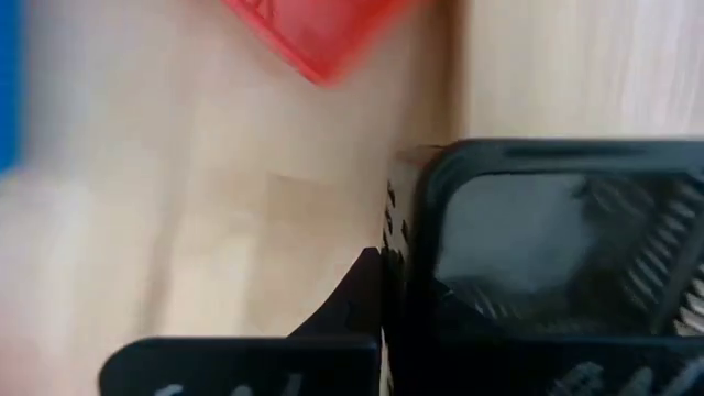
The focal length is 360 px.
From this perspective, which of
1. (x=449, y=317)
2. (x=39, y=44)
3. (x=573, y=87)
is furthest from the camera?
(x=573, y=87)

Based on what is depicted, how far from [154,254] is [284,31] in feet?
0.476

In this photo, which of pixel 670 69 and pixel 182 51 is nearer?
pixel 182 51

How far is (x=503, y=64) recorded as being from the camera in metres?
0.197

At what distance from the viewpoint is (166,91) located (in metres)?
0.188

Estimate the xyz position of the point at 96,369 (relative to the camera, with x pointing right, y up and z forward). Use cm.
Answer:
(-15.7, -10.4, 21.8)

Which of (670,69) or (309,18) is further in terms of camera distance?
(670,69)

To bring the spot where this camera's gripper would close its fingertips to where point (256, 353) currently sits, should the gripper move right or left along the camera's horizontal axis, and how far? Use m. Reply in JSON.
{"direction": "left", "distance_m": 0.020}

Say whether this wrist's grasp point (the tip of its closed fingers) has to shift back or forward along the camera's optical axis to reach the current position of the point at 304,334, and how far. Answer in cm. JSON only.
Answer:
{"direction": "back", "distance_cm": 5.1}

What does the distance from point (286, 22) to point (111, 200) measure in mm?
135

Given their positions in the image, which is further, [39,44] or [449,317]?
[39,44]

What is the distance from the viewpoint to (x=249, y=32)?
18.9 centimetres

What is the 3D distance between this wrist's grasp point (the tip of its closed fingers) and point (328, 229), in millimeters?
116

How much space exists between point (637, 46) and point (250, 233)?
0.258 metres

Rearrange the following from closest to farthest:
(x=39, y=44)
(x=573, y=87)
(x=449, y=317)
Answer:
(x=449, y=317)
(x=39, y=44)
(x=573, y=87)

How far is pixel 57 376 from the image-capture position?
215mm

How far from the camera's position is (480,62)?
194 mm

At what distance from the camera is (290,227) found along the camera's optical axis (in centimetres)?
21.7

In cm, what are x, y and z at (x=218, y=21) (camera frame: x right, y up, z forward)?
(-6.9, 9.3, 18.5)

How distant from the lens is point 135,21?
178 mm

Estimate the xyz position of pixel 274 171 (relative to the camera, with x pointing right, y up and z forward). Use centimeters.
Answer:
(-4.4, 1.7, 20.7)

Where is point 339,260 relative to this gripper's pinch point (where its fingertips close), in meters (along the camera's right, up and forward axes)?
(-0.018, -0.020, 0.121)

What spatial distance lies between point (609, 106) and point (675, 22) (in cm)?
6.4

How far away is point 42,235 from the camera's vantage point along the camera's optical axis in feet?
0.636

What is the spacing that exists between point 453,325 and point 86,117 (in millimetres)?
207

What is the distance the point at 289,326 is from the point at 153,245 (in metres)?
0.098

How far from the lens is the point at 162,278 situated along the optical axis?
0.211 metres
